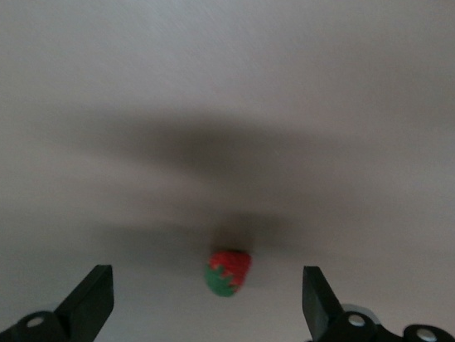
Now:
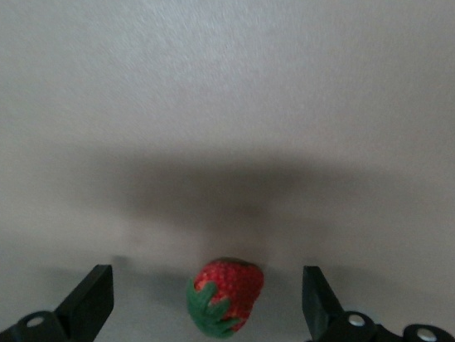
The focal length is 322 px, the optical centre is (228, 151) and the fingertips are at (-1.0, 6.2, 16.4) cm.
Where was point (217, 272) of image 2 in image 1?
[224, 259]
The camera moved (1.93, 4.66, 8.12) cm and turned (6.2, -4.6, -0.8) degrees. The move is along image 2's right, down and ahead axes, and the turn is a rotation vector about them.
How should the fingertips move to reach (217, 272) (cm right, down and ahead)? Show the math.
Match in image 1: (224, 259)
Lens distortion: small
Corrected for the turn = (224, 259) rotated by (-6.2, 4.6, 0.8) degrees = (248, 300)
Parallax in x = 248 - 217 = 31 px
Pixels from centre = 248 - 228 = 20 px
Depth = (focal length × move right - pixels from centre × move ahead) / parallax = (322 × 1.93 - 20 × 8.12) / 31 = (621.46 - 162.4) / 31 = 459.06 / 31 = 14.8 cm
Right of the camera = (x - centre x) × depth / focal length = (217 - 228) × 14.8 / 322 = -0.5 cm
Down from the camera = (y - centre y) × depth / focal length = (272 - 151) × 14.8 / 322 = 5.6 cm
From the fingertips = (right, down, depth) - fingertips = (-0.5, 5.6, 14.8) - (-1.0, 6.2, 16.4) = (0.5, -0.6, -1.6) cm
Between the fingers? yes
